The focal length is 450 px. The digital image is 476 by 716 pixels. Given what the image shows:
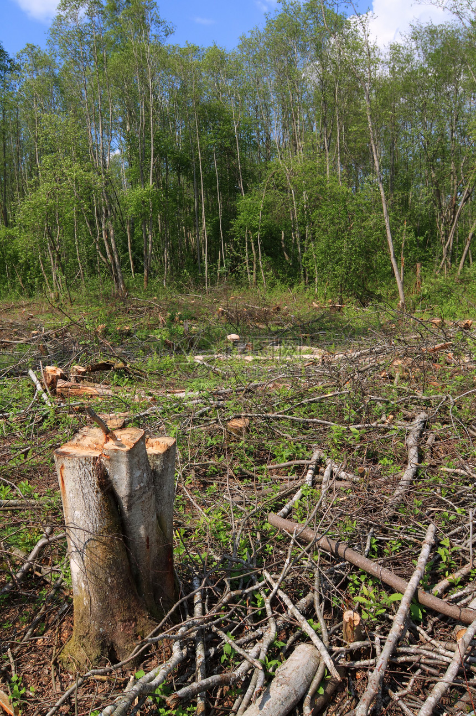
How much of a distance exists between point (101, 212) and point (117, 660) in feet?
62.9

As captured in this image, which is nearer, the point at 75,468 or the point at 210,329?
the point at 75,468

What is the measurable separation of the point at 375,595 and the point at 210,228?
23356mm

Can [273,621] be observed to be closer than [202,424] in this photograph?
Yes

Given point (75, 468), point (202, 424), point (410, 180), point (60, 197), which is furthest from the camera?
point (410, 180)

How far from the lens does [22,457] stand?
151 inches

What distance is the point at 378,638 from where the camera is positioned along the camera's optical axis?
82.2 inches

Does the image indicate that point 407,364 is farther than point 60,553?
Yes

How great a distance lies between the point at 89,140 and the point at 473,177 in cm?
1422

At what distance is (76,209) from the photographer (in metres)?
16.1

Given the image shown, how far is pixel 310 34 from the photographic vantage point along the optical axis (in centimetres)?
1978

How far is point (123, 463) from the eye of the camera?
183cm

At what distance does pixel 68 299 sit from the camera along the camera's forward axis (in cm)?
1448

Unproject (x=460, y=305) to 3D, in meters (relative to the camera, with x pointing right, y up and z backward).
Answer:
(6.02, 1.43, -12.15)

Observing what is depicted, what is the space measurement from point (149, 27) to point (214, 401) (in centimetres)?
1784

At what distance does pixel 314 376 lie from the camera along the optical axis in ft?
16.0

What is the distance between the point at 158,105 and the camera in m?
20.6

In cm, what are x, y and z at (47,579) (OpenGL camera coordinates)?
(-105, -122, -248)

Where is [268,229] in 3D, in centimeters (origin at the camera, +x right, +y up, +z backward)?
(140, 582, -2044)

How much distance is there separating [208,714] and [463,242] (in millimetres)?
25142

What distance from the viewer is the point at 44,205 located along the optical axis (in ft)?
46.5

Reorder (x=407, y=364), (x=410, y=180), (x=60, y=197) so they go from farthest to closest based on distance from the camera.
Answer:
(x=410, y=180) → (x=60, y=197) → (x=407, y=364)

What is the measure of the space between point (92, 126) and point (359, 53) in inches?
437
